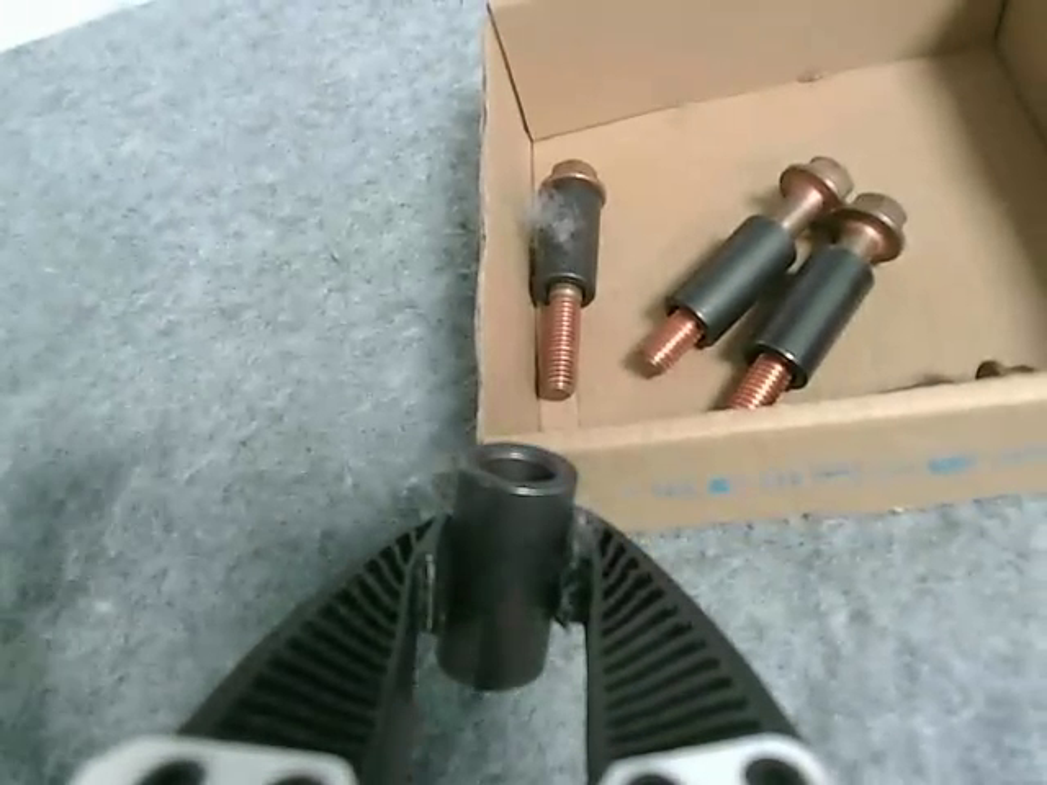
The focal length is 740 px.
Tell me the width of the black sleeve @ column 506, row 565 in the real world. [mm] 22 mm
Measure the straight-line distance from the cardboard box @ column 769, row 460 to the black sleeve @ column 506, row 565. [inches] 2.3 in
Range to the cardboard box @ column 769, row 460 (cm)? 14.1 cm
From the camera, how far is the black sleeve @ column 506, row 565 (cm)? 11.4 cm
